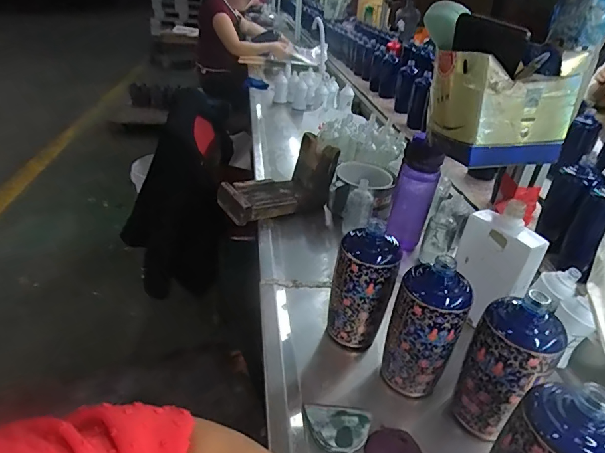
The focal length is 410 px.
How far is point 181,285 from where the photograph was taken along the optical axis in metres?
1.39

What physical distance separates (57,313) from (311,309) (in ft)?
4.37

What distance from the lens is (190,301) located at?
1.40m

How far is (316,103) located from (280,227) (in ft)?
2.85

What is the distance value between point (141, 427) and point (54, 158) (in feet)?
8.79

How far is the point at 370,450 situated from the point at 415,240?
449 mm

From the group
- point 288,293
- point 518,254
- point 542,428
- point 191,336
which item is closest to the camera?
point 542,428

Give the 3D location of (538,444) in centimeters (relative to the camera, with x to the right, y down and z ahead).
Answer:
(18.7, 17.3, 32.6)

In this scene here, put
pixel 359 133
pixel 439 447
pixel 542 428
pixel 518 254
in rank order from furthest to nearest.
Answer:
1. pixel 359 133
2. pixel 518 254
3. pixel 439 447
4. pixel 542 428

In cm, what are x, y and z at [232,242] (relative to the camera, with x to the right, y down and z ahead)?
(-23.7, 5.5, 138.2)

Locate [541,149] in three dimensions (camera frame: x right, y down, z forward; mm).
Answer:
(317, -103, 543)

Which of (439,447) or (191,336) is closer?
(439,447)

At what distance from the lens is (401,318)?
482mm

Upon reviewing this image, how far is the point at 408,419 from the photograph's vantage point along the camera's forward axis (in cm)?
53.0

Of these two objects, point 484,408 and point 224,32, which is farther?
point 224,32

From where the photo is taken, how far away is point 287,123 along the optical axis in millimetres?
1573

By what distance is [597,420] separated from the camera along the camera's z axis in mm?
316

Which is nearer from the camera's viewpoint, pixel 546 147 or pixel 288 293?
pixel 546 147

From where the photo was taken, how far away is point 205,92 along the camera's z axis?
8.369 feet

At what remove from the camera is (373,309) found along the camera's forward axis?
546 mm

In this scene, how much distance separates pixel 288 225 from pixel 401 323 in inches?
16.94

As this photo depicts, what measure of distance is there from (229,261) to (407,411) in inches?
37.68

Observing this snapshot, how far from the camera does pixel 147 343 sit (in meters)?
1.41
